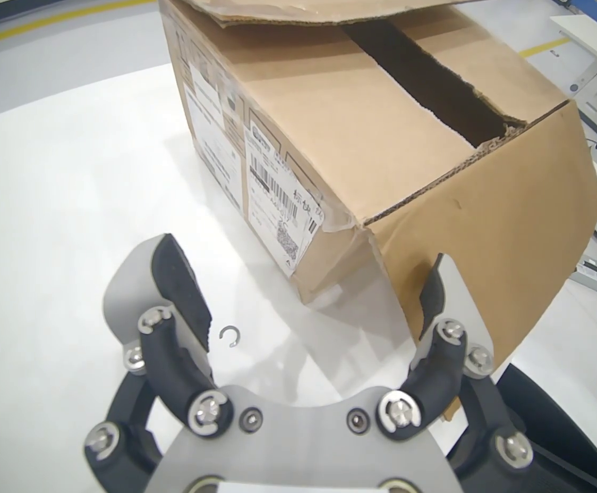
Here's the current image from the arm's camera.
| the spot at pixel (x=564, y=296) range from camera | 1.053 m |
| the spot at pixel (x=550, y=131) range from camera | 0.178 m |
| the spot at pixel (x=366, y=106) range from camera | 0.147 m |
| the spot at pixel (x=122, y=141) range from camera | 0.301 m |
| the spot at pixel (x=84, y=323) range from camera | 0.218 m |
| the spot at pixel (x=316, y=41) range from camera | 0.168 m |
